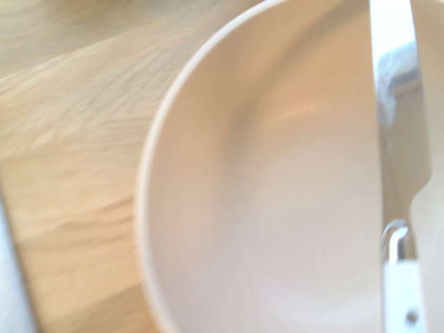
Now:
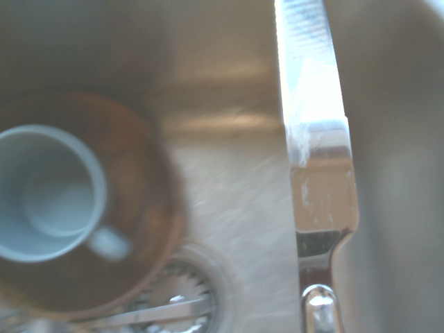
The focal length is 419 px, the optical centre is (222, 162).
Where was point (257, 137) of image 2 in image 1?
out of view
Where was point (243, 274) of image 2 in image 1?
out of view
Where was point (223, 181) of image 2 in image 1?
out of view
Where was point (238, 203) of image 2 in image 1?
out of view
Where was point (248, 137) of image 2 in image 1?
out of view
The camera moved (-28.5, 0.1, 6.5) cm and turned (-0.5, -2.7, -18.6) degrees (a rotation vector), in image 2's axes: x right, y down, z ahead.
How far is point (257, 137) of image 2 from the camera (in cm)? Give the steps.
Match in image 1: out of view, so can't triangulate
Depth by eye ≈ 35.8 cm
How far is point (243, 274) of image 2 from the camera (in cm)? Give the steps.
Match in image 1: out of view, so can't triangulate
Depth by eye ≈ 34.5 cm
